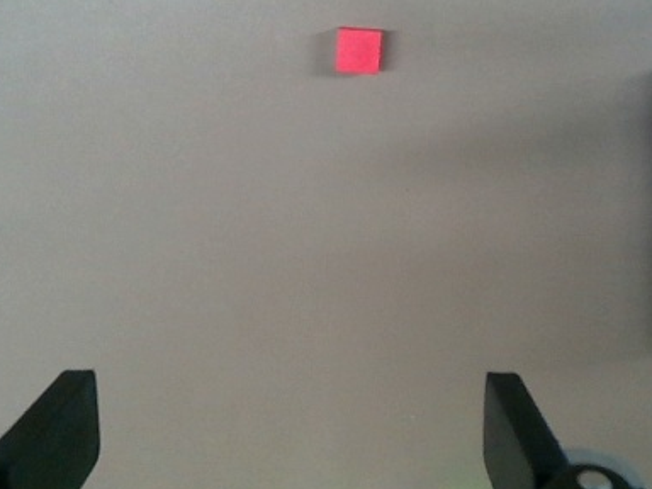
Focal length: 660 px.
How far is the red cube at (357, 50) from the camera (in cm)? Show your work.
True size ≈ 3.6 cm
Opposite edges: (336, 49), (380, 53)
Apparent size = √((380 - 336)² + (53 - 49)²) = 44 px
Distance = focal length · true size / apparent size = 660 · 3.6 / 44 = 54.0 cm
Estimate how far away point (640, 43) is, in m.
0.558
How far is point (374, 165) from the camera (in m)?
0.591
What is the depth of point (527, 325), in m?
0.626
